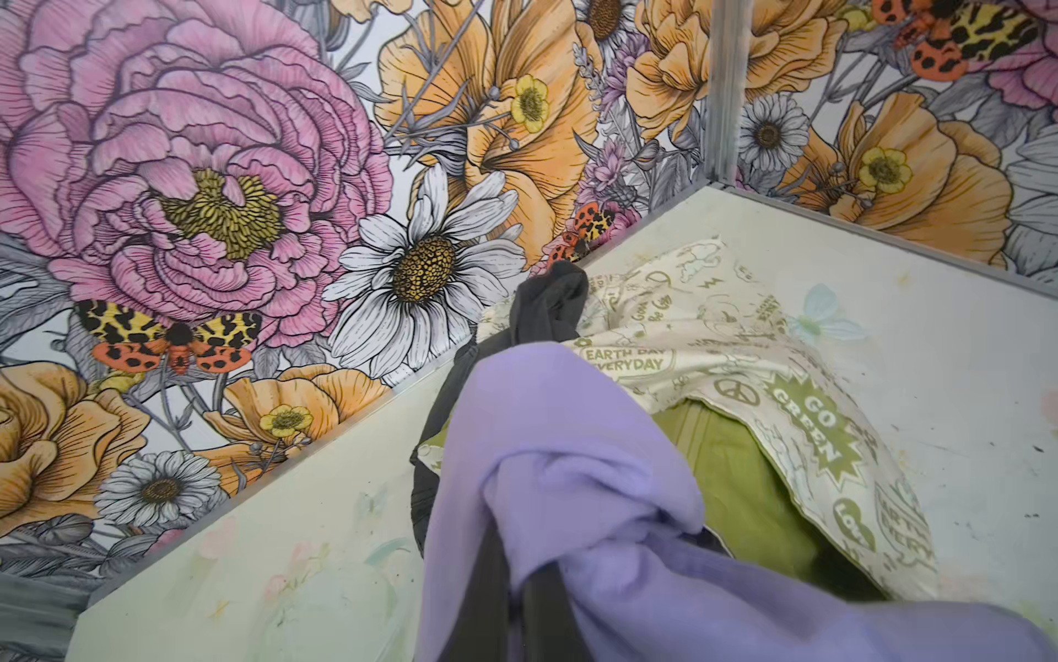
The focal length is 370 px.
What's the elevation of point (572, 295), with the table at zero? Its height is 0.095 meters.
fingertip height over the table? I'd estimate 0.299 meters.
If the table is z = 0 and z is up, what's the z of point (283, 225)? It's 0.261 meters up.
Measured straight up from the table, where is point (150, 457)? It's 0.106 meters up.
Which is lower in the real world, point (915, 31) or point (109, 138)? Point (915, 31) is lower.
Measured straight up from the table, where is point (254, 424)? It's 0.065 meters up.
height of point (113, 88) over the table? It's 0.414 meters up.
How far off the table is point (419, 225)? Its height is 0.184 meters.
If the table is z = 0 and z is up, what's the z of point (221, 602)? It's 0.000 meters up.
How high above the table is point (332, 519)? Its height is 0.000 meters.
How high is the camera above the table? The camera is at 0.396 meters.
